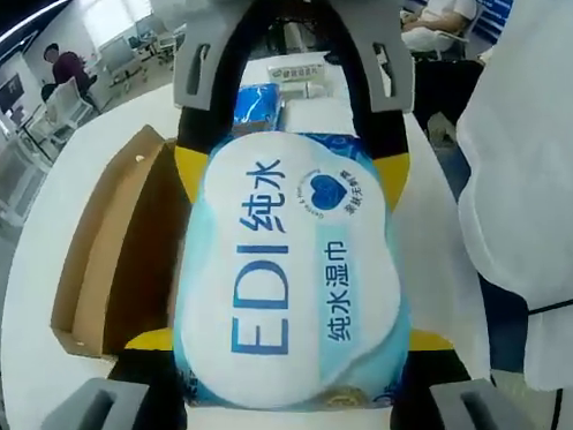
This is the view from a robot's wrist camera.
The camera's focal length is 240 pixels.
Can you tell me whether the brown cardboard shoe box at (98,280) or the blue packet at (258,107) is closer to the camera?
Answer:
The brown cardboard shoe box.
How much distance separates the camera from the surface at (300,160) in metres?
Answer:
0.098m.
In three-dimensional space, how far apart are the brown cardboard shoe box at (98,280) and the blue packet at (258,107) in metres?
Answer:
0.342m.
